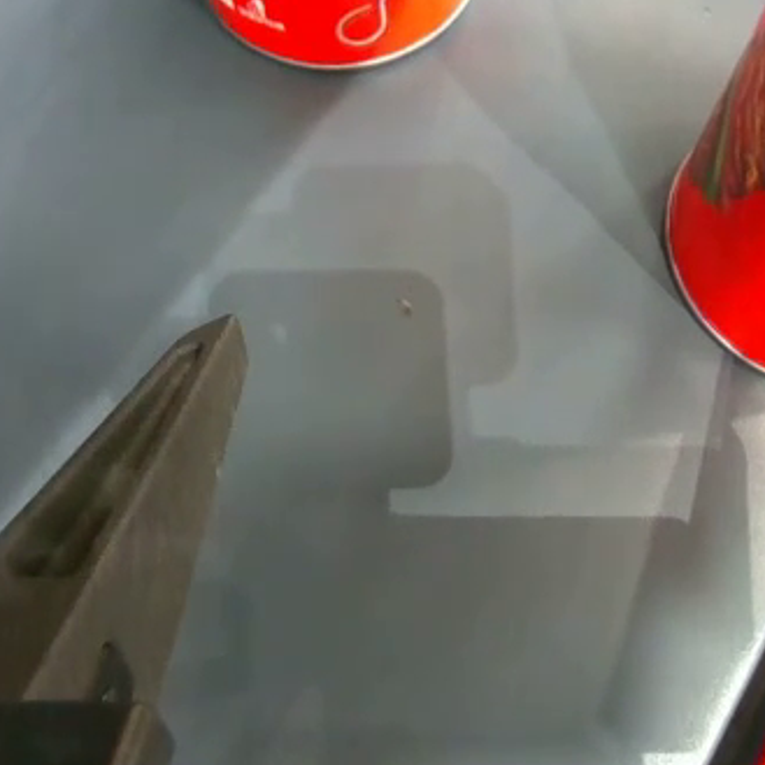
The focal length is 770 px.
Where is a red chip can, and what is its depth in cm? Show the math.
Position in the image: (331, 8)
Opposite edges: (215, 9), (461, 9)
Apparent span = 461 - 215 = 246 px
True span: about 5.8 cm
Distance = focal length * true span / apparent span = 770 * 5.8 / 246 = 18.2 cm
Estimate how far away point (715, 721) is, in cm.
13.5
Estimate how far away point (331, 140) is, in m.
0.177
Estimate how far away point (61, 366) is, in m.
0.161
